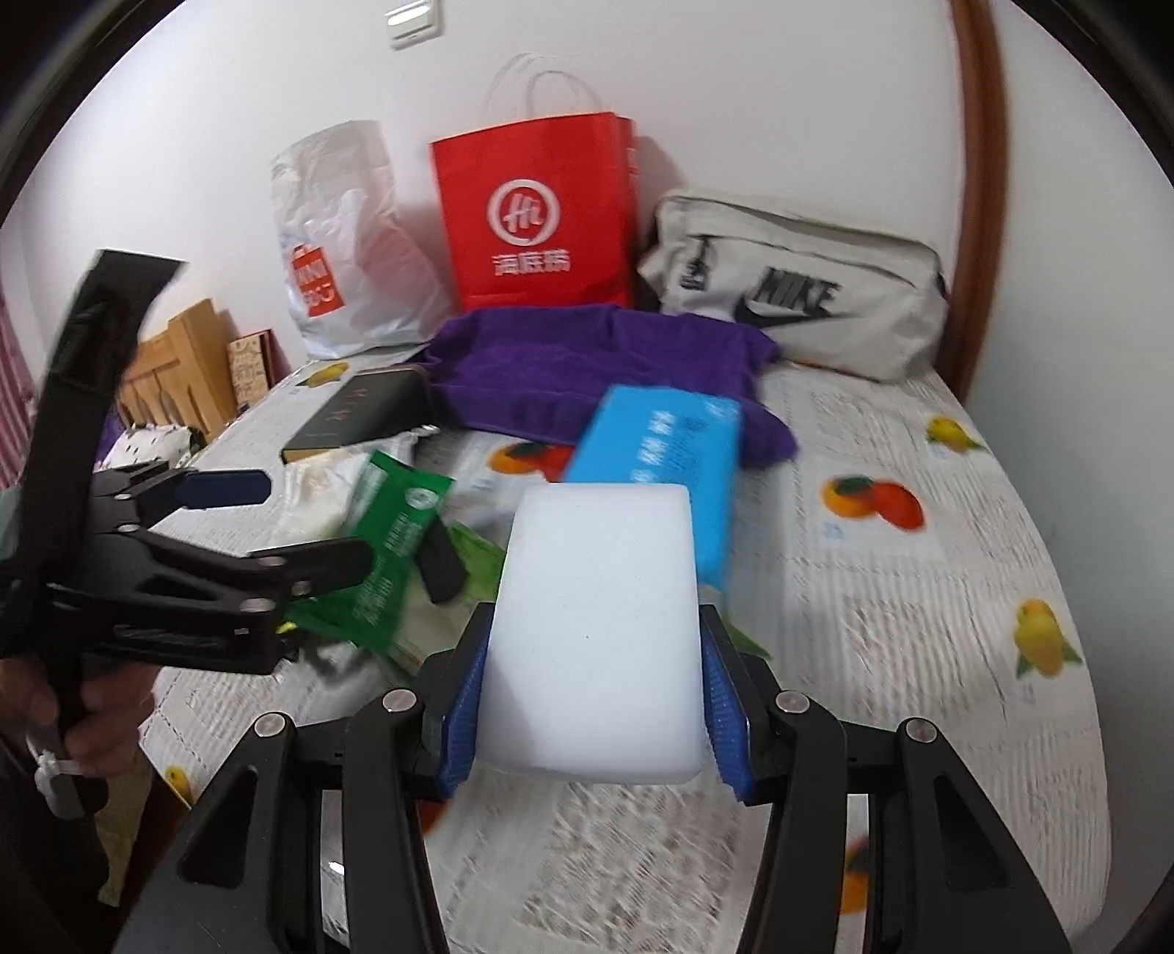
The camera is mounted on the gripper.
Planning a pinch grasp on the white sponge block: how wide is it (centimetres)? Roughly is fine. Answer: 5
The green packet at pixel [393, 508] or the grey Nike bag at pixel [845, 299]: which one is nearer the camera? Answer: green packet
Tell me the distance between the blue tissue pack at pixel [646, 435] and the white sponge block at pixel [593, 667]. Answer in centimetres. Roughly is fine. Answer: 18
